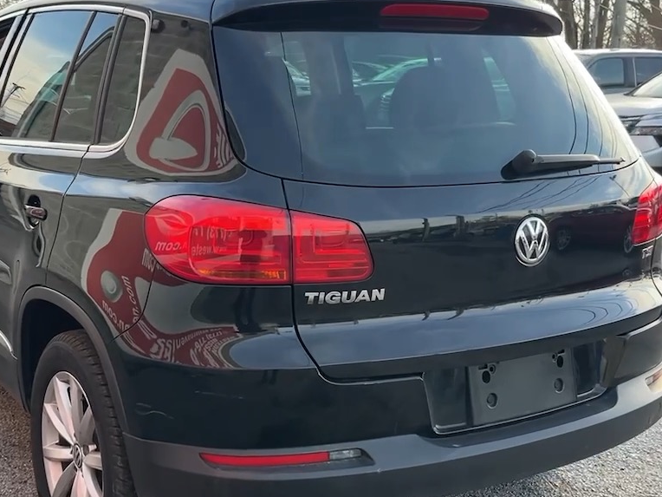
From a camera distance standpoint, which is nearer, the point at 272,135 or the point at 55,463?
the point at 272,135

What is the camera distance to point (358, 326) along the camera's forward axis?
2286 mm

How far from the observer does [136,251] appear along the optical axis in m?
2.33

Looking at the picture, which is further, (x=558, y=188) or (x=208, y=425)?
(x=558, y=188)

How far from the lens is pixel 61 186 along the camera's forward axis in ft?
9.02

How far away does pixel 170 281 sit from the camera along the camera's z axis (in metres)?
2.25

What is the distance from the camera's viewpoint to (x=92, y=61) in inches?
115

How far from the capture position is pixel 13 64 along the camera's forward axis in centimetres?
347

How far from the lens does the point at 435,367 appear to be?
2359 millimetres

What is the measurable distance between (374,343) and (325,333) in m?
0.13

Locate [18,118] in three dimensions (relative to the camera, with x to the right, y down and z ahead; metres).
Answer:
(-1.14, -0.48, 3.28)

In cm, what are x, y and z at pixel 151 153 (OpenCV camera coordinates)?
(-49, -25, 244)

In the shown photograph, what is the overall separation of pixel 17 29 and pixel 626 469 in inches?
116

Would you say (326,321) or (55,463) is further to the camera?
(55,463)

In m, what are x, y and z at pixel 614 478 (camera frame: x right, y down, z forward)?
(1.08, 0.88, 3.56)

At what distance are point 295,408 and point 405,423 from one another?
0.30m

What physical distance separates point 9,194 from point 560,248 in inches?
70.3

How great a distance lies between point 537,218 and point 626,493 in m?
1.42

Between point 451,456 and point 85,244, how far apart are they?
1.15 meters

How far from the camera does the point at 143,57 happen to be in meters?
2.61

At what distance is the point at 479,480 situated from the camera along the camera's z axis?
2447 millimetres
